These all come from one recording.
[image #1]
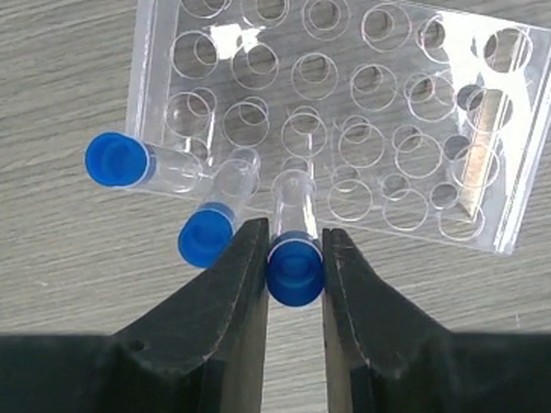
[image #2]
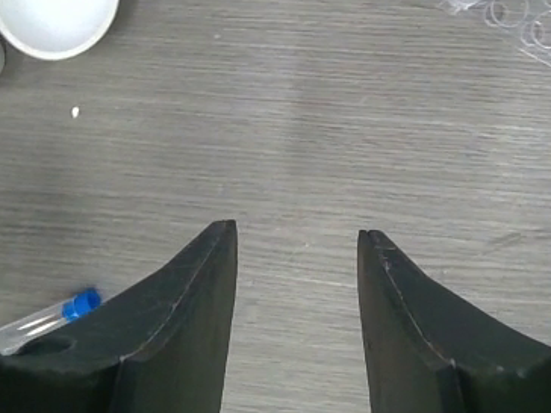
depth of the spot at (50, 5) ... 0.277 m
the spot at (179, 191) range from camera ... 0.302 m
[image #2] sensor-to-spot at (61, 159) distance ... 0.307 m
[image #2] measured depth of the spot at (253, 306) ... 0.311 m
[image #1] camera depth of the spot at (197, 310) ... 0.091 m
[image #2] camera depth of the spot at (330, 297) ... 0.305 m
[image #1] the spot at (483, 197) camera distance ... 0.222 m
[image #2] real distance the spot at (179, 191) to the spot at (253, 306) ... 0.070 m
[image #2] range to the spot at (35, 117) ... 0.303 m
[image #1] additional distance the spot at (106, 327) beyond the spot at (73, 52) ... 0.037 m
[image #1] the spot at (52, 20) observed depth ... 0.213 m
